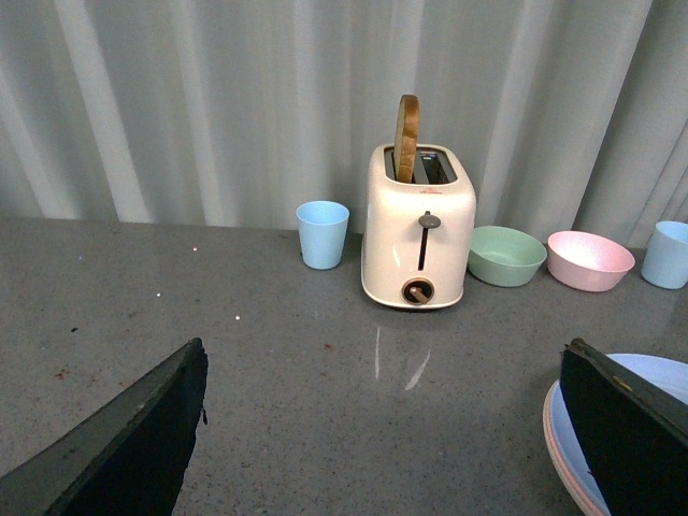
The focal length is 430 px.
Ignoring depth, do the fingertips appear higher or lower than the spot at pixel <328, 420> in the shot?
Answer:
higher
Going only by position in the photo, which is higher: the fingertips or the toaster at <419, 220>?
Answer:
the toaster at <419, 220>
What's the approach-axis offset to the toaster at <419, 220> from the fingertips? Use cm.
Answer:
35.8 centimeters
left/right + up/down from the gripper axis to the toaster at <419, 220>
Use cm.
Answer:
7.6 centimeters right / 12.6 centimeters down
